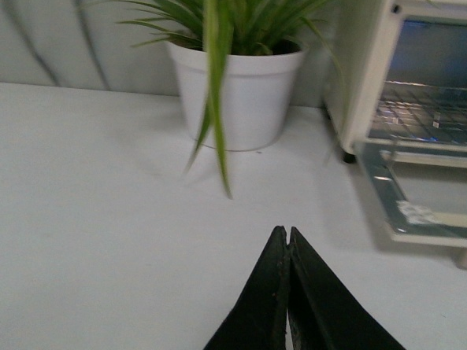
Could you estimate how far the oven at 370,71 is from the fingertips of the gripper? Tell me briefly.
Looks like 28.9 cm.
